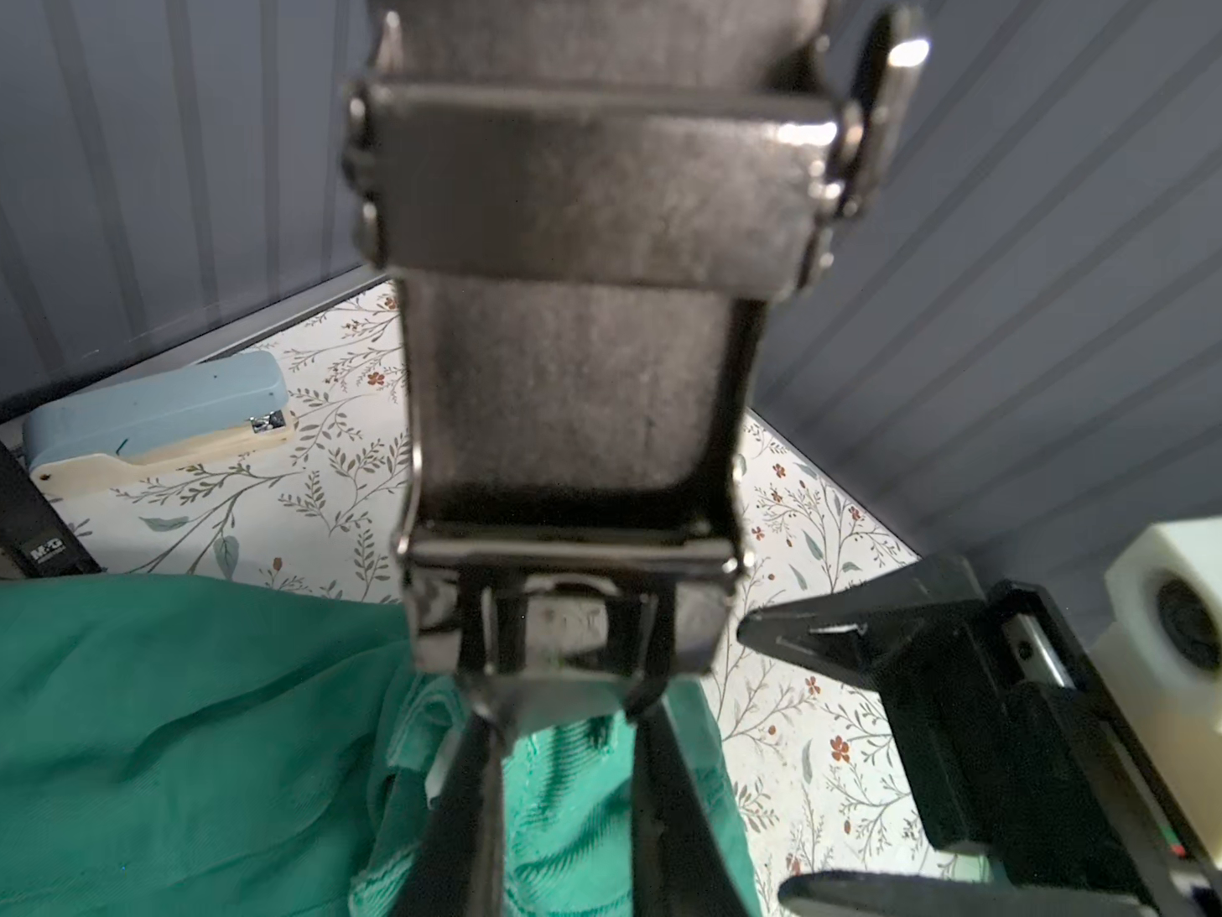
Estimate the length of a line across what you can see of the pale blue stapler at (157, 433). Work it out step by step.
True span ~ 6.2 cm
Edges: (144, 378), (167, 471)
Span in the image = sqrt((167 - 144)**2 + (471 - 378)**2) = 96 px
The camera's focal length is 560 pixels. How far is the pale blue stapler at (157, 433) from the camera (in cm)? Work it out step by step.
Depth = focal length * true span / span in the image = 560 * 6.2 / 96 = 36.2 cm
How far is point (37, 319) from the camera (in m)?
0.366
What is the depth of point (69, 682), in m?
0.291
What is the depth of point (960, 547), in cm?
66.5
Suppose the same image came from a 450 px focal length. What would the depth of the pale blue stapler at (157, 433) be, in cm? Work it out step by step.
Depth = focal length * true span / span in the image = 450 * 6.2 / 96 = 29.1 cm
